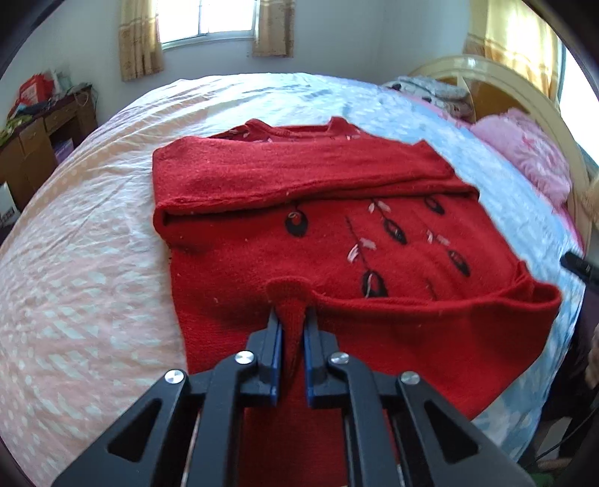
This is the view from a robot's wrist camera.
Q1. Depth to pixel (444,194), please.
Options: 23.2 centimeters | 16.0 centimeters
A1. 23.2 centimeters

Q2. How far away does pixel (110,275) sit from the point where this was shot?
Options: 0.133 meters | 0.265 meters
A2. 0.133 meters

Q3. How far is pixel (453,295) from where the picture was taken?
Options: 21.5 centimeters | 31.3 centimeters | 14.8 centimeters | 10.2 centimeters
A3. 14.8 centimeters

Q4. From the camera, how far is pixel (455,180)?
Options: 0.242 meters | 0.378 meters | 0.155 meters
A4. 0.242 meters

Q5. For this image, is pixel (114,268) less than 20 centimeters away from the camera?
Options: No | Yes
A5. Yes

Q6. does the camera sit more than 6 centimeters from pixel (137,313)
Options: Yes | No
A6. Yes

